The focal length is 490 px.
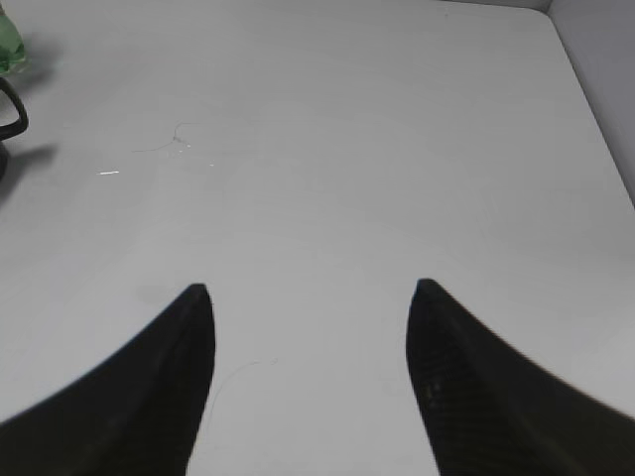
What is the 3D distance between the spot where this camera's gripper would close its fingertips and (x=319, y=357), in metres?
0.21

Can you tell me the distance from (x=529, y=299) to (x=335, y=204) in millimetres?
165

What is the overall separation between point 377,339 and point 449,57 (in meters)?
0.36

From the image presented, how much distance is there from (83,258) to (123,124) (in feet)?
0.48

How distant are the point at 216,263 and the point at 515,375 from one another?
30.5 centimetres

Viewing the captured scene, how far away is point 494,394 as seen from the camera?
74 mm

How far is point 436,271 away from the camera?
14.68 inches

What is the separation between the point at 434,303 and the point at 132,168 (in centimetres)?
36.8

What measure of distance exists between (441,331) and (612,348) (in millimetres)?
313

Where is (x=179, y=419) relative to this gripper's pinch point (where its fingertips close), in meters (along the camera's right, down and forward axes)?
(-0.025, 0.012, -0.028)

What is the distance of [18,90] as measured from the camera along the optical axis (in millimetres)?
470

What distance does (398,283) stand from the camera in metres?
0.36

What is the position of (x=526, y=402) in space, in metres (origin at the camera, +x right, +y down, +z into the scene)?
(0.030, 0.027, 0.072)

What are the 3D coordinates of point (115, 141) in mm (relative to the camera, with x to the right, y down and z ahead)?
(-182, -70, 436)

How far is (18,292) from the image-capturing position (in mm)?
341

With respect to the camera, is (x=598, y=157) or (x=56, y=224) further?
(x=598, y=157)

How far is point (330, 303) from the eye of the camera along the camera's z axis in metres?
0.35

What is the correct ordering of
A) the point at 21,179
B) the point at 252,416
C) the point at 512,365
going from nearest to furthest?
the point at 512,365 < the point at 252,416 < the point at 21,179

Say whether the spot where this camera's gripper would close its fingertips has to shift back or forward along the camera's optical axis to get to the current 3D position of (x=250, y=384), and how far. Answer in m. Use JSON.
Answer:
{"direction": "forward", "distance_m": 0.191}

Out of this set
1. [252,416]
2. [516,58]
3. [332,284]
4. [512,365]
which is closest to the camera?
[512,365]

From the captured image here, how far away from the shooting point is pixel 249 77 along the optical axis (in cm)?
50.3

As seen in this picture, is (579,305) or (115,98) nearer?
(579,305)

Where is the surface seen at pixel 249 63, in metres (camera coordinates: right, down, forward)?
(-0.074, -0.166, 0.518)

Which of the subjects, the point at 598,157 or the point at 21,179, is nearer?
the point at 21,179

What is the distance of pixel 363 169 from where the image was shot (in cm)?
43.4

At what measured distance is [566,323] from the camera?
0.35 m

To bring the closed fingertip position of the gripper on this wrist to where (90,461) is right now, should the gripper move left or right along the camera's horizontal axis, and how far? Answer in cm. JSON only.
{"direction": "left", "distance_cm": 2.5}
